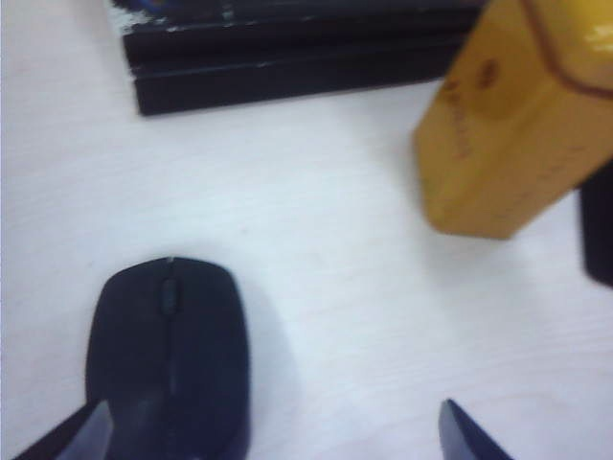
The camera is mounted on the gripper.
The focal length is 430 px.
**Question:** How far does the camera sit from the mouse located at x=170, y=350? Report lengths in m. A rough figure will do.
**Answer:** The camera is 0.16 meters from the mouse located at x=170, y=350.

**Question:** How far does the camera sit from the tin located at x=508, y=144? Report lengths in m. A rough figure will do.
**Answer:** The camera is 0.19 meters from the tin located at x=508, y=144.

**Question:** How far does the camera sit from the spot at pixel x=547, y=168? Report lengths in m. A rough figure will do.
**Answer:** The camera is 0.20 meters from the spot at pixel x=547, y=168.

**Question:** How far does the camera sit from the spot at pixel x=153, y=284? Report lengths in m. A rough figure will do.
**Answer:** The camera is 0.18 meters from the spot at pixel x=153, y=284.

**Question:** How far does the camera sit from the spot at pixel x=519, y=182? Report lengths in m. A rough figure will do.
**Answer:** The camera is 0.21 meters from the spot at pixel x=519, y=182.

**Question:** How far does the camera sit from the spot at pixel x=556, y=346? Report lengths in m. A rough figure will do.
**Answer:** The camera is 0.24 meters from the spot at pixel x=556, y=346.

